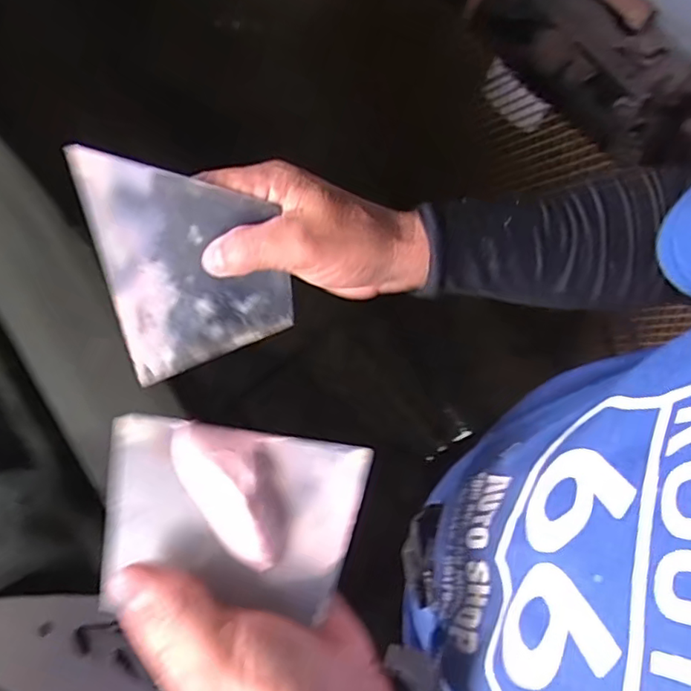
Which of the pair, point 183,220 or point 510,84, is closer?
point 183,220

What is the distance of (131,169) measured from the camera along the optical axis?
0.938 ft

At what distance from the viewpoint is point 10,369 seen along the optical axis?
61.9 centimetres

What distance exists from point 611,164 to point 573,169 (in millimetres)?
105

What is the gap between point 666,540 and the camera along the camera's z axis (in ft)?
0.67

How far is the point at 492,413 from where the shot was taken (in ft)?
6.81

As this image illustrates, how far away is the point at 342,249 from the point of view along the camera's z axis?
0.30 meters

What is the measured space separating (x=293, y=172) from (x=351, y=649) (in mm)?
243

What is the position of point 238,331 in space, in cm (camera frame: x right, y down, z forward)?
(-6.5, -0.9, 35.0)

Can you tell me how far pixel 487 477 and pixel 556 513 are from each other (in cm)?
9.2

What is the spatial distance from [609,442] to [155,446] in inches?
8.47

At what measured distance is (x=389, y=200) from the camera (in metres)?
2.85

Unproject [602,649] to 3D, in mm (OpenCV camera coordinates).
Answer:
(95, 112, 212)

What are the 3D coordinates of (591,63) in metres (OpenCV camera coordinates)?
(0.696, -0.799, 1.625)

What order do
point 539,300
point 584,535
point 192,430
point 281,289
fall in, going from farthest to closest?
point 539,300 > point 281,289 > point 192,430 > point 584,535

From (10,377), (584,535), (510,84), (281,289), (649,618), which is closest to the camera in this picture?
(649,618)

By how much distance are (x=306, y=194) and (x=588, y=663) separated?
0.799ft

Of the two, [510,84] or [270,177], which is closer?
[270,177]

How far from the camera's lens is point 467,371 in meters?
2.03

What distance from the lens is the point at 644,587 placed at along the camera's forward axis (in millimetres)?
206

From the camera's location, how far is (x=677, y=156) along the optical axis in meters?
1.67

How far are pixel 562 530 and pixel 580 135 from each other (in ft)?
5.14

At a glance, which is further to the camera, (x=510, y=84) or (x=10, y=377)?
(x=510, y=84)
